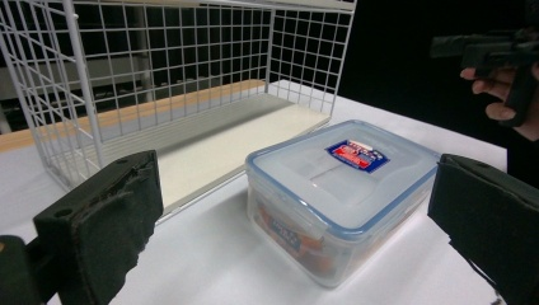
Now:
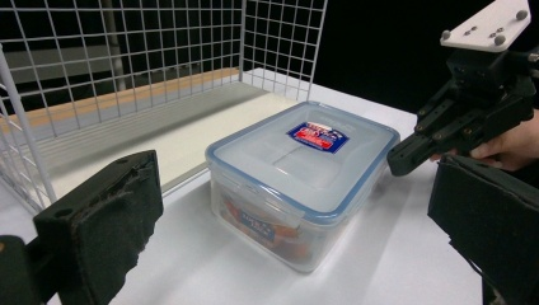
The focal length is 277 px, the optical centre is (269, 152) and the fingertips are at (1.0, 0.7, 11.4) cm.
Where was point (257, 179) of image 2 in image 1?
[289, 189]
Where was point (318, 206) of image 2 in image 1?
[344, 222]
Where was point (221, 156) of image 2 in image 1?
[259, 165]
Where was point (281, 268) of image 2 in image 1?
[304, 280]
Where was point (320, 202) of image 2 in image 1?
[347, 218]
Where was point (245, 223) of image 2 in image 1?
[275, 230]
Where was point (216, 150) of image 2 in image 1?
[255, 159]
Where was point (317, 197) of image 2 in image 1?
[345, 213]
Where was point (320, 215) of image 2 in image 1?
[345, 231]
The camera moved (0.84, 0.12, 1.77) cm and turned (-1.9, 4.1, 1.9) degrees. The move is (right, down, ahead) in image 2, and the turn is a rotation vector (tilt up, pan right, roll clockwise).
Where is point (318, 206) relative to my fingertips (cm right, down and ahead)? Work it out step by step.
In image 1: (344, 222)
Lens distortion: small
With the camera's turn undone = (344, 222) rotated by (1.9, -4.1, -1.9) degrees = (325, 209)
Disparity in x = 325 − 318 = 7 px, too small to triangulate
Estimated depth ≈ 19.2 cm
Right of the camera = (x − centre x) × depth / focal length = (318 − 269) × 19.2 / 277 = 3.4 cm
Down from the camera = (y − centre y) × depth / focal length = (206 − 152) × 19.2 / 277 = 3.7 cm
From the fingertips = (right, down, depth) − fingertips = (3.4, 3.7, 19.2) − (1.0, 0.7, 11.4) = (2.4, 3.0, 7.8) cm
Between the fingers? no
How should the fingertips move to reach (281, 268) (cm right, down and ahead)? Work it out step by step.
In image 1: (304, 280)
Lens distortion: small
With the camera's turn undone = (304, 280) rotated by (1.9, -4.1, -1.9) degrees = (288, 267)
Disparity in x = 288 − 281 = 7 px, too small to triangulate
Estimated depth ≈ 21.7 cm
Right of the camera = (x − centre x) × depth / focal length = (281 − 269) × 21.7 / 277 = 0.9 cm
Down from the camera = (y − centre y) × depth / focal length = (268 − 152) × 21.7 / 277 = 9.1 cm
From the fingertips = (right, down, depth) − fingertips = (0.9, 9.1, 21.7) − (1.0, 0.7, 11.4) = (-0.1, 8.4, 10.3) cm
Between the fingers? no
